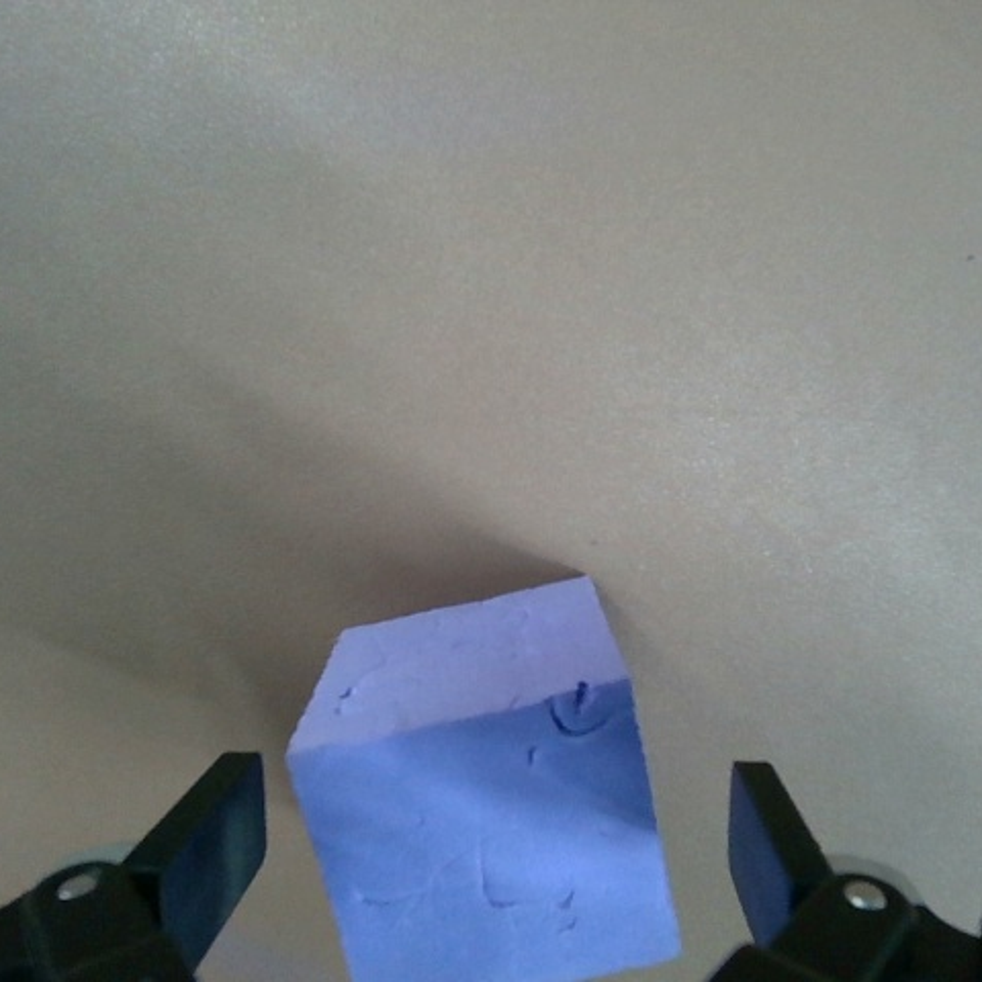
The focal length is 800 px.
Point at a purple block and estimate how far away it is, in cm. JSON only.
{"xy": [467, 766], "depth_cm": 13.3}
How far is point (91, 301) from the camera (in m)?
0.17
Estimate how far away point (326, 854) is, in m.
0.13
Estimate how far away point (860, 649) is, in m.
0.20
